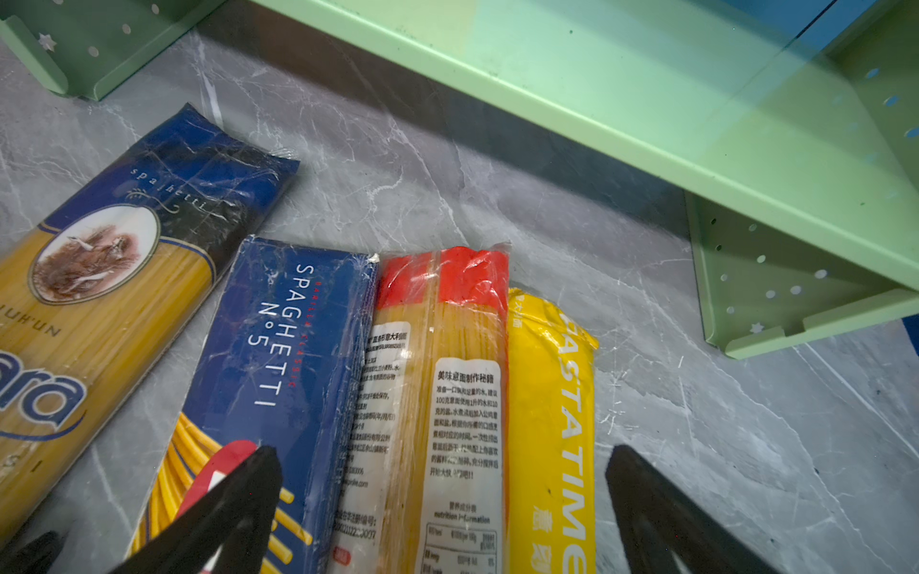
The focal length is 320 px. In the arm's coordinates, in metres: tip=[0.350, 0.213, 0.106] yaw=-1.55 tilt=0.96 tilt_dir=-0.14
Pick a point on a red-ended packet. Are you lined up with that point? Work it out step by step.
Red-ended packet: pixel (422, 505)
Spot straight below the gripper: (418, 459)
Offset right in the picture ≈ 0.003 m
Offset up in the picture ≈ -0.015 m
Picture right, in the arm's axes = (cos(yaw), sin(yaw)) = (cos(-1.55), sin(-1.55)) = (0.021, -1.000)
Picture up, in the arm's axes = (-sin(yaw), cos(yaw)) = (1.000, 0.021)
Move = offset right * picture right + offset up * picture up = 0.003 * (0.021, -1.000) + (-0.015) * (1.000, 0.021) = (-0.015, -0.003) m
New position = tip + move = (0.350, 0.213) + (-0.015, -0.003) = (0.335, 0.210) m
Distance to move = sqrt((-0.015)^2 + (-0.003)^2) = 0.015 m
Lined up (within 0.02 m)? 0.015 < 0.02, so yes
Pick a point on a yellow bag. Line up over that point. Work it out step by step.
Yellow bag: pixel (550, 389)
Spot straight below the gripper: (418, 459)
Offset right in the picture ≈ 0.076 m
Offset up in the picture ≈ 0.032 m
Picture right, in the arm's axes = (cos(yaw), sin(yaw)) = (cos(-1.55), sin(-1.55)) = (0.021, -1.000)
Picture up, in the arm's axes = (-sin(yaw), cos(yaw)) = (1.000, 0.021)
Move = offset right * picture right + offset up * picture up = 0.076 * (0.021, -1.000) + 0.032 * (1.000, 0.021) = (0.034, -0.075) m
New position = tip + move = (0.350, 0.213) + (0.034, -0.075) = (0.384, 0.138) m
Distance to move = sqrt(0.034^2 + (-0.075)^2) = 0.082 m
Lined up before moving (within 0.02 m)? 0.082 >= 0.02, so no
